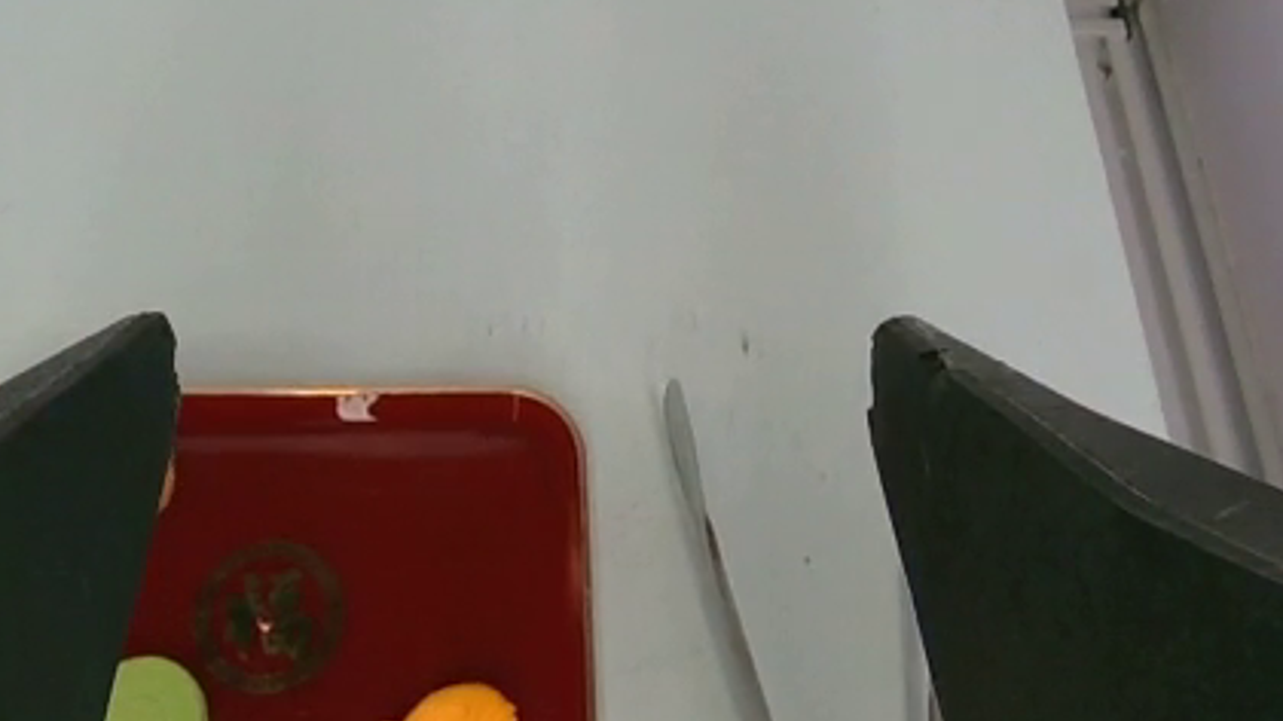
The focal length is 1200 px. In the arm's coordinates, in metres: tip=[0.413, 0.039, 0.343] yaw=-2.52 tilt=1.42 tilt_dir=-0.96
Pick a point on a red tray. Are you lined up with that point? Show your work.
Red tray: pixel (423, 514)
Going straight down, the gripper lands at: (510, 707)
Gap right in the image ≈ -0.034 m
Gap up in the image ≈ 0.072 m
Image right, in the arm's axes = (cos(yaw), sin(yaw)) = (cos(-2.52), sin(-2.52)) = (-0.813, -0.582)
Image up, in the arm's axes = (-sin(yaw), cos(yaw)) = (0.582, -0.813)
Move = gap right · image right + gap up · image up = -0.034 · (-0.813, -0.582) + 0.072 · (0.582, -0.813) = (0.070, -0.039) m
Target = tip + move = (0.413, 0.039) + (0.070, -0.039) = (0.483, 0.000) m
Distance to move = √(0.070² + (-0.039)²) = 0.080 m
Lined up (within 0.02 m)? 0.080 ≥ 0.02, so no
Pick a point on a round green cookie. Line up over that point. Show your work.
Round green cookie: pixel (157, 713)
Going straight down, the gripper lands at: (510, 707)
Gap right in the image ≈ -0.124 m
Gap up in the image ≈ -0.001 m
Image right, in the arm's axes = (cos(yaw), sin(yaw)) = (cos(-2.52), sin(-2.52)) = (-0.813, -0.582)
Image up, in the arm's axes = (-sin(yaw), cos(yaw)) = (0.582, -0.813)
Move = gap right · image right + gap up · image up = -0.124 · (-0.813, -0.582) + (-0.001) · (0.582, -0.813) = (0.100, 0.073) m
Target = tip + move = (0.413, 0.039) + (0.100, 0.073) = (0.513, 0.112) m
Distance to move = √(0.100² + 0.073²) = 0.124 m
Lined up before moving (within 0.02 m)? 0.124 ≥ 0.02, so no
